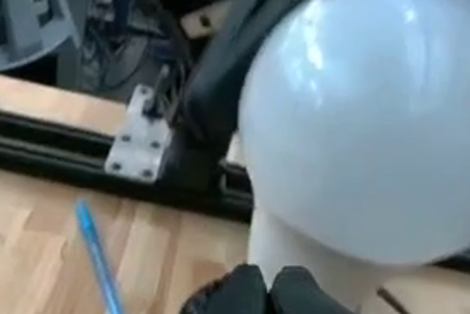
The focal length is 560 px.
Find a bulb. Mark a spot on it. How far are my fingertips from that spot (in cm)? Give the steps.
Where the fingertips would meet: pixel (267, 292), depth ≈ 11.0 cm
Bulb: pixel (389, 119), depth ≈ 10.6 cm
Forward = object depth - fingertip depth = 10.6 - 11.0 = -0.4 cm
Right of the fingertips ≈ 2.3 cm
Down from the fingertips ≈ -3.3 cm
Straight-line distance = sqrt(forward^2 + right^2 + down^2) = sqrt((-0.4)^2 + 2.3^2 + (-3.3)^2) = 4.0 cm
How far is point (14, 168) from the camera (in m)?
0.525
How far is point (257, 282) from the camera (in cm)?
9.4
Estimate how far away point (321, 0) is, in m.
0.120
